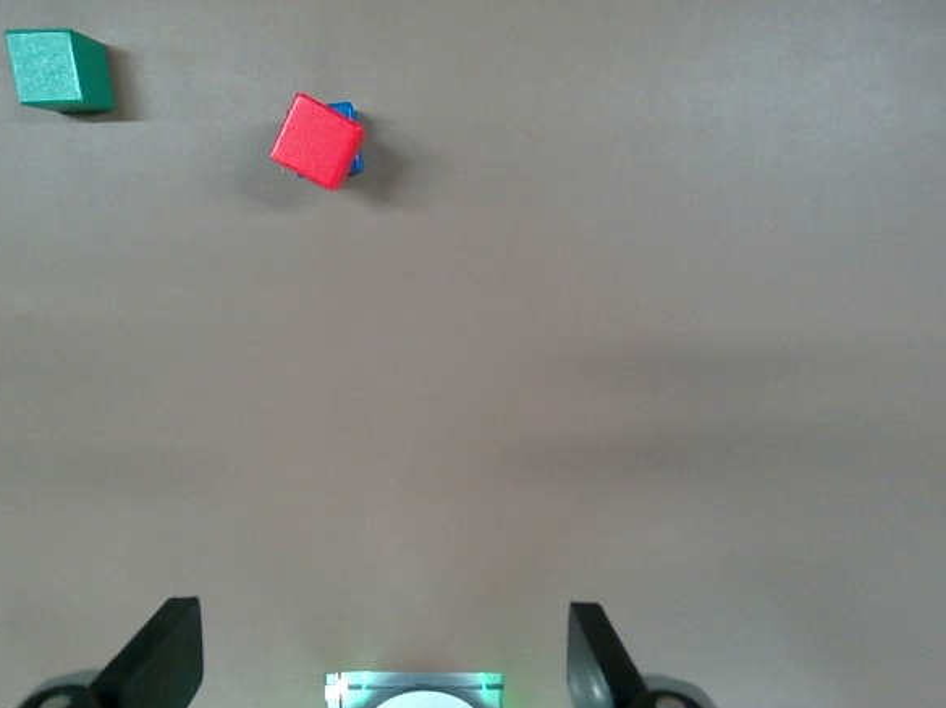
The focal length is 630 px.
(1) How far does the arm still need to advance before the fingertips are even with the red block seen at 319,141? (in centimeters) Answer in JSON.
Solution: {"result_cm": 29.1}
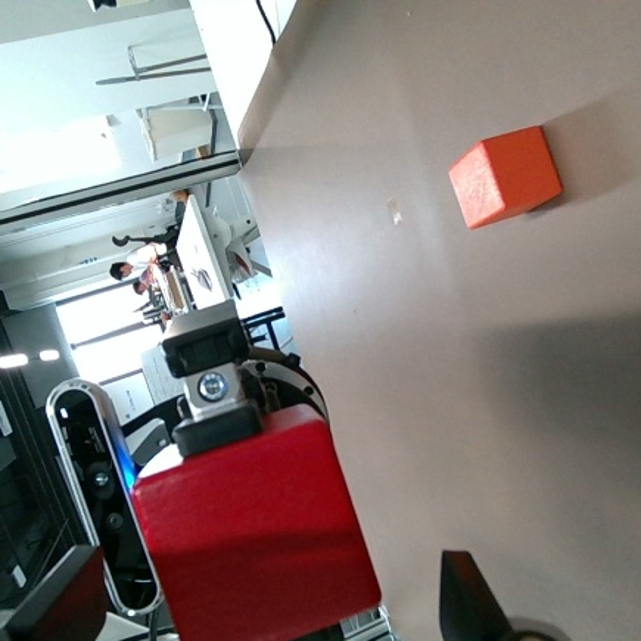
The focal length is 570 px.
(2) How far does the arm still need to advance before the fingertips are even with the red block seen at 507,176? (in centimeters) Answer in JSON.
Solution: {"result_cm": 22.0}
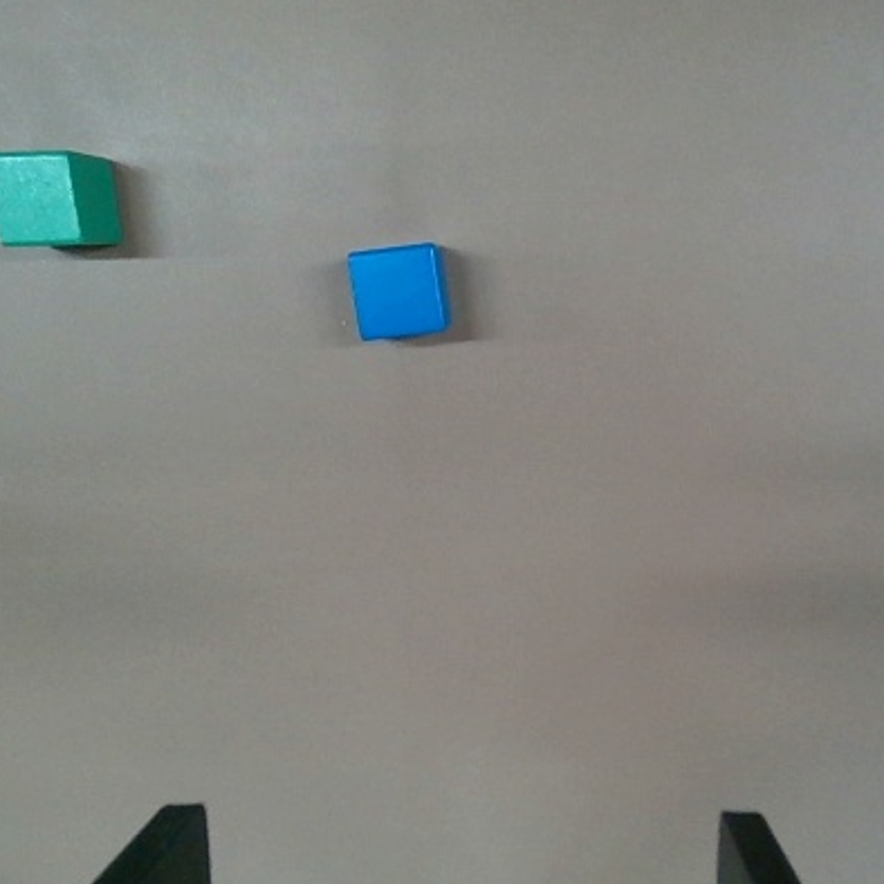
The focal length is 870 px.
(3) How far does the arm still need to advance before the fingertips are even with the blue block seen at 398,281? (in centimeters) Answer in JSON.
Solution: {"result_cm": 35.1}
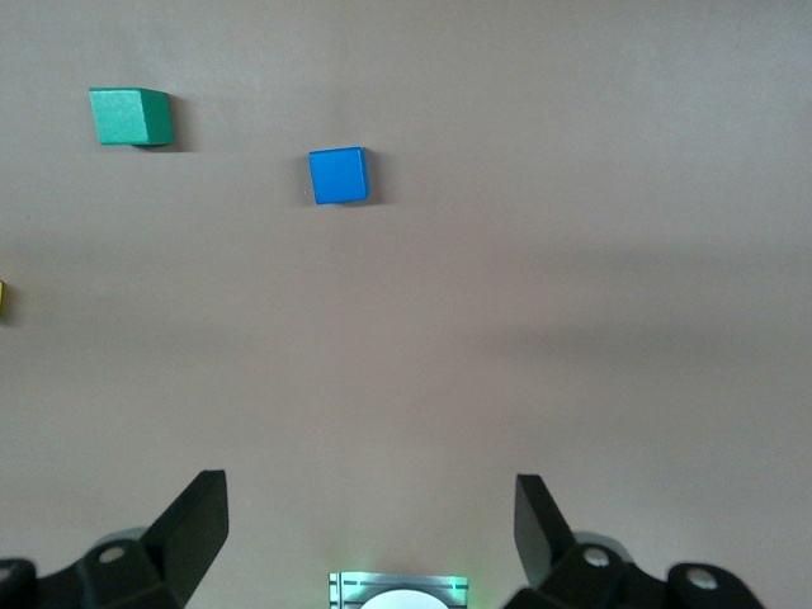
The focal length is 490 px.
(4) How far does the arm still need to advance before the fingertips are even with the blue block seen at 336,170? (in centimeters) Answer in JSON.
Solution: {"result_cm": 32.5}
